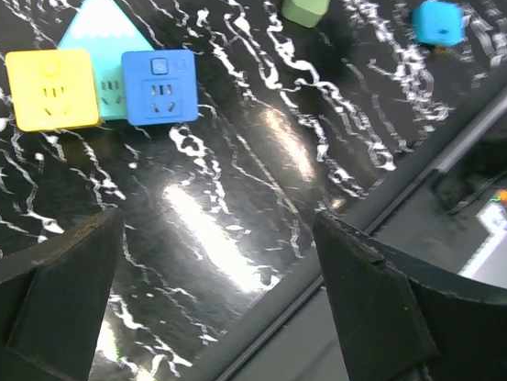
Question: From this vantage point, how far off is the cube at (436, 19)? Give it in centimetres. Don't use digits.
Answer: Forty-eight centimetres

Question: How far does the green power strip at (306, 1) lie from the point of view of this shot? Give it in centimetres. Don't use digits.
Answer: Forty-one centimetres

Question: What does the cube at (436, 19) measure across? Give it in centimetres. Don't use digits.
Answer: Seven centimetres

